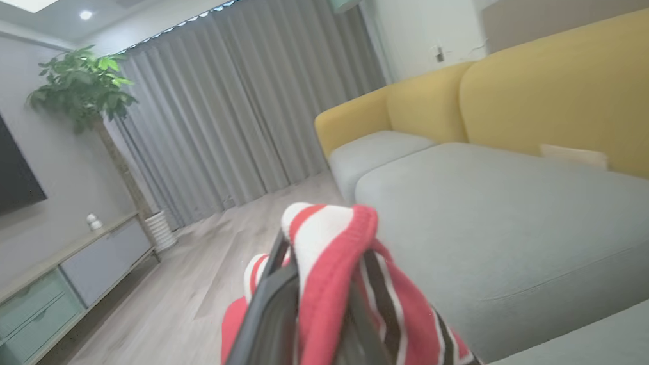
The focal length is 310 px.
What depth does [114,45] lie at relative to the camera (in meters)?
3.29

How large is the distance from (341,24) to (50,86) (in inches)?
112.84

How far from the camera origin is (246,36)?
3.45 metres

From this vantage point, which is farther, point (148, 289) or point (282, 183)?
point (282, 183)

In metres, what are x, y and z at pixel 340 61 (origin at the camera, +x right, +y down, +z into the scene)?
(0.180, -1.366, 3.617)

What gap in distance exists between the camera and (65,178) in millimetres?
2462

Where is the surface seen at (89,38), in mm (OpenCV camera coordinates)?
(-2561, -1585, 3237)

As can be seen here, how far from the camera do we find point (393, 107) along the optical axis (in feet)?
8.46

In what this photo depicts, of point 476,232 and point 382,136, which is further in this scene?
point 382,136

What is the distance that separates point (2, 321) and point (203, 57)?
2.98 meters

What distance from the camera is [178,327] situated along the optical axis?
4.946ft

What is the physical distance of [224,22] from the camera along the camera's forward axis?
3397mm

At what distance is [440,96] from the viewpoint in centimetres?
168.6

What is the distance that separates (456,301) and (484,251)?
0.13 metres

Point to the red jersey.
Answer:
(326, 296)

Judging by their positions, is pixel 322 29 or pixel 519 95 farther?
pixel 322 29

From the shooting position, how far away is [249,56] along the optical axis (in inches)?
137.70

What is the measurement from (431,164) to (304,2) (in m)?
2.94
